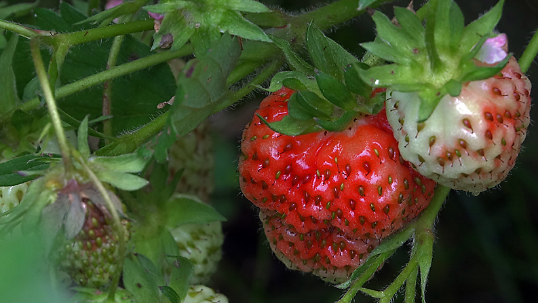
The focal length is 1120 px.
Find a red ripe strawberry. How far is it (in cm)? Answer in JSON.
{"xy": [328, 188], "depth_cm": 19.1}
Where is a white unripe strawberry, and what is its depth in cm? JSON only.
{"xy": [466, 128], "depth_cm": 17.3}
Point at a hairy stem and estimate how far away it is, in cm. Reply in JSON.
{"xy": [162, 118], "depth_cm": 19.3}
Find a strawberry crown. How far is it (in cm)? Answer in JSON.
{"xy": [418, 53], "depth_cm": 17.2}
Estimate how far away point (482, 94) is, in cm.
17.4
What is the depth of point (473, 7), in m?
0.266
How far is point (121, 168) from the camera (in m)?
0.171
